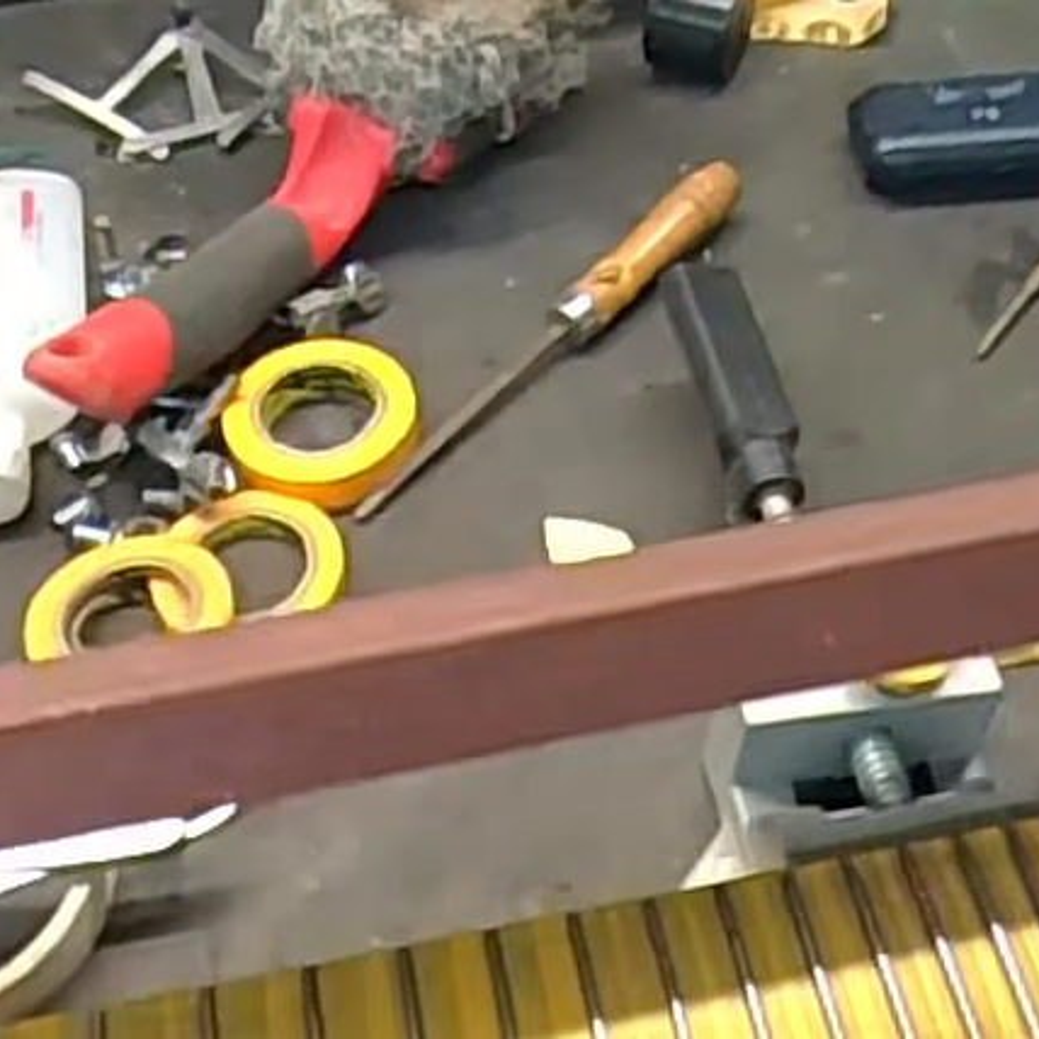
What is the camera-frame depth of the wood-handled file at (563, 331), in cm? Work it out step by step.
Opposite edges: (366, 520), (735, 169)
Physical span parallel to the image plane ≈ 17.2 cm
Apparent span = sqrt((735 - 366)^2 + (520 - 169)^2) = 509 px
Focal length ≈ 1610 px
Depth = focal length * physical span / apparent span = 1610 * 17.2 / 509 = 54.4 cm
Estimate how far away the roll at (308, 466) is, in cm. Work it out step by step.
Opposite edges: (219, 425), (419, 425)
Physical span parallel to the image plane ≈ 6.3 cm
Apparent span = 419 - 219 = 200 px
Depth = focal length * physical span / apparent span = 1610 * 6.3 / 200 = 50.7 cm
